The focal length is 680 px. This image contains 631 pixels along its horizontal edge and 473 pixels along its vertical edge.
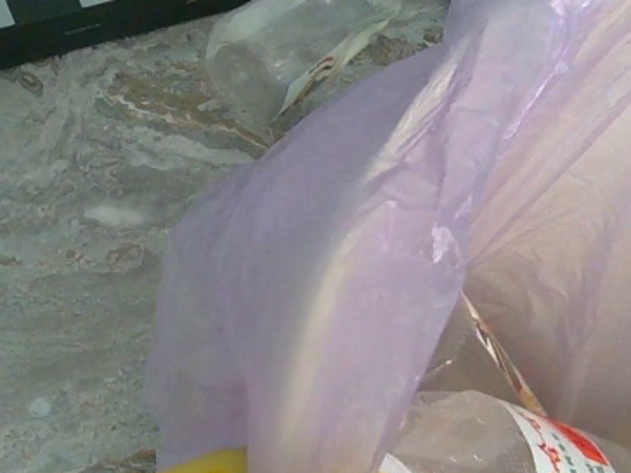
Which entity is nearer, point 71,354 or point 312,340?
point 312,340

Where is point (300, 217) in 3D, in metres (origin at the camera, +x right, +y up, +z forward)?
(-0.002, 0.002, 0.082)

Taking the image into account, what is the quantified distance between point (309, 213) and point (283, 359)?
19mm

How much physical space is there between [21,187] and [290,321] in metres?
0.351

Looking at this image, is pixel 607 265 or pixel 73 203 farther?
pixel 73 203

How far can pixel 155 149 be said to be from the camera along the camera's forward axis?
1.347 ft

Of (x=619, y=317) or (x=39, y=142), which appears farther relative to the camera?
(x=39, y=142)

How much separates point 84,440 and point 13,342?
0.065 m

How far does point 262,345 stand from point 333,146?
0.030 meters

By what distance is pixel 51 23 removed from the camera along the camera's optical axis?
14.99 inches

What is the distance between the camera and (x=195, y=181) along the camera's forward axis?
411 millimetres

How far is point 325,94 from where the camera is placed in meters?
0.460

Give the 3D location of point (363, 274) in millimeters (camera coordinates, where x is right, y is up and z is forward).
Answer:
(5, -4, 73)

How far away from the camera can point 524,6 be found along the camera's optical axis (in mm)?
106

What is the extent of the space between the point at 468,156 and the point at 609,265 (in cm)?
16.5

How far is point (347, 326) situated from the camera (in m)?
0.071

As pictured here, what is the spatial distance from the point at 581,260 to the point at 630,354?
0.064 m

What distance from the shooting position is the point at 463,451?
0.204m

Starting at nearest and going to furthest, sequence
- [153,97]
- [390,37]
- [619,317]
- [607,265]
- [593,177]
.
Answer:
[593,177] → [607,265] → [619,317] → [153,97] → [390,37]

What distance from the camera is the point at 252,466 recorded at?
0.071 metres

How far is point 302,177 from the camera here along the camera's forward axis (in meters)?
0.090

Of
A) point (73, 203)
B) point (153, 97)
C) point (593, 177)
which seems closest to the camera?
point (593, 177)

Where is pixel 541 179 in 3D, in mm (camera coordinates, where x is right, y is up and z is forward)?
(62, 16, 193)
